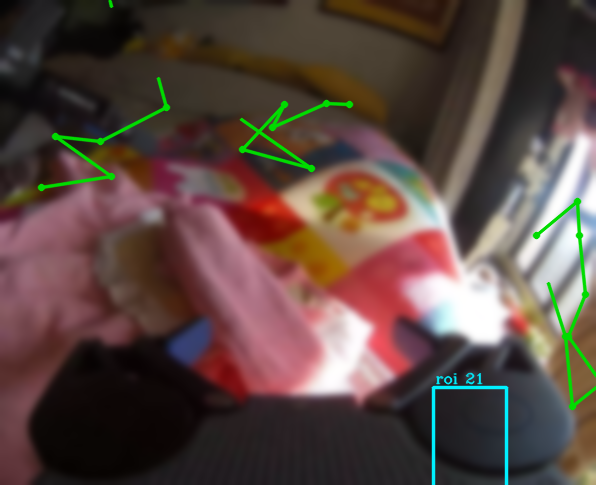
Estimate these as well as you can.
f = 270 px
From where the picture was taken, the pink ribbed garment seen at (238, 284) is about 0.196 metres away.
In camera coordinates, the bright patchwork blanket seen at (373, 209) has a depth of 0.383 metres.
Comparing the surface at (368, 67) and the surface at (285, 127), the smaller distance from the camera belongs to the surface at (285, 127).
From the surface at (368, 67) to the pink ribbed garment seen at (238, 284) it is 1.365 metres.
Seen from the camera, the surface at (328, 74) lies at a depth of 1.017 metres.
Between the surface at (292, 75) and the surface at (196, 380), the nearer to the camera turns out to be the surface at (196, 380).
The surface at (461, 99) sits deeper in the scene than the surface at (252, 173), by 0.229 metres.
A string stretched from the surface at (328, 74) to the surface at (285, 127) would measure 0.644 metres.
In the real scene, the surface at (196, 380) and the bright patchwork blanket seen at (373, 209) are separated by 0.358 metres, point to point.
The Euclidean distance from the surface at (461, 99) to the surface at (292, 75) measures 0.748 metres.
